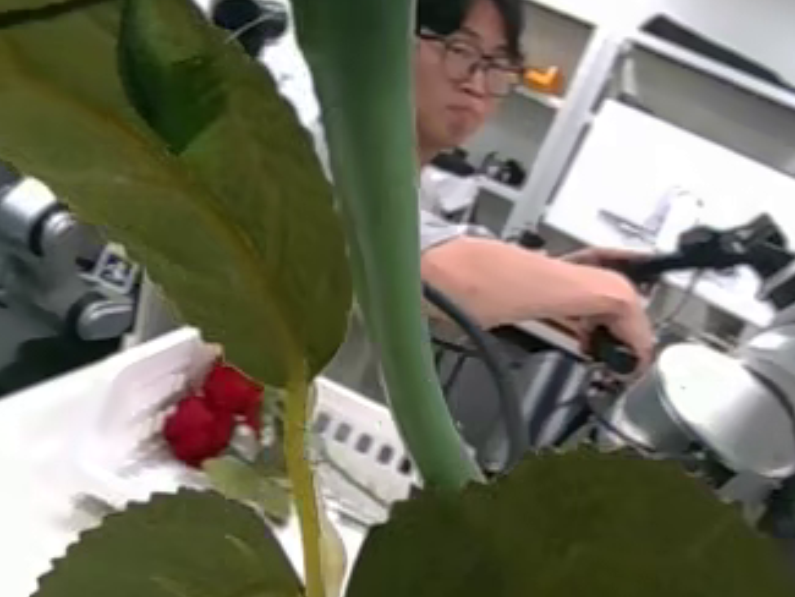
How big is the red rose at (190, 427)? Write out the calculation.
Actual size ≈ 6.1 cm
Endpoints: (169, 414), (223, 448)
Apparent size = sqrt((223 - 169)^2 + (448 - 414)^2) = 64 px
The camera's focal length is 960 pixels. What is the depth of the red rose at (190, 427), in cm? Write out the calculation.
Depth = focal length * actual size / apparent size = 960 * 6.1 / 64 = 91.5 cm
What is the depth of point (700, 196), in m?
3.202
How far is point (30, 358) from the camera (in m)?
2.424
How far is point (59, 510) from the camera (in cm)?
78.8
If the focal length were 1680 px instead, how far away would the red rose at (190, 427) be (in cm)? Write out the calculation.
Depth = focal length * actual size / apparent size = 1680 * 6.1 / 64 = 160.1 cm
